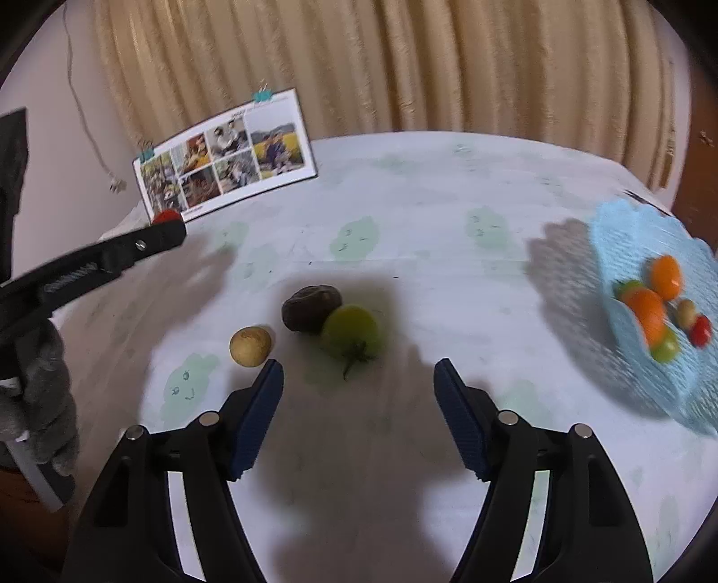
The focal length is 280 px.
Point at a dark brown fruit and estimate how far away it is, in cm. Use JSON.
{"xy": [305, 312], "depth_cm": 16.3}
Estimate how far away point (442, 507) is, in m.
0.09
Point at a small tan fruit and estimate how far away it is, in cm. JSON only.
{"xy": [250, 345], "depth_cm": 15.6}
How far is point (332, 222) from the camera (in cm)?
27.1
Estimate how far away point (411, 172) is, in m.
0.33
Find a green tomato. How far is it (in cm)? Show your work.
Position in the image: (350, 332)
Edge pixels: (333, 311), (368, 360)
Span in pixels = √((368 − 333)² + (360 − 311)²) = 60 px
True span ≈ 3.3 cm
Distance = focal length × true span ÷ span in pixels = 280 × 3.3 ÷ 60 = 15.4 cm
